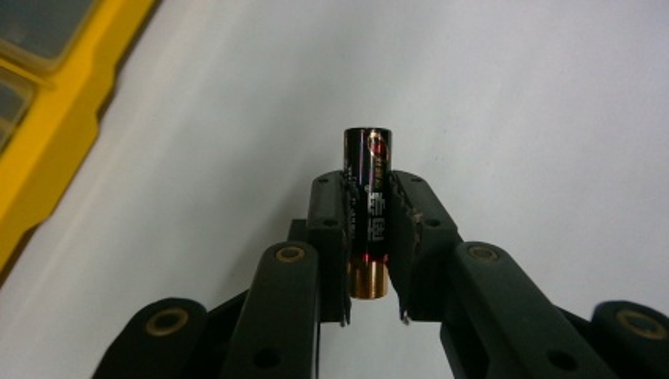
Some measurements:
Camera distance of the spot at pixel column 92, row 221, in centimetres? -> 16.9 centimetres
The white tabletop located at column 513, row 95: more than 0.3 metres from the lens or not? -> no
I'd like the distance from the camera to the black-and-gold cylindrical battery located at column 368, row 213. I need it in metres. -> 0.091 metres
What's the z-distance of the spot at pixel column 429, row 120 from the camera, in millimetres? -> 162 millimetres
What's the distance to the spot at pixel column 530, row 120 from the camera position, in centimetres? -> 15.8 centimetres
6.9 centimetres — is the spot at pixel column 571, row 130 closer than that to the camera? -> no
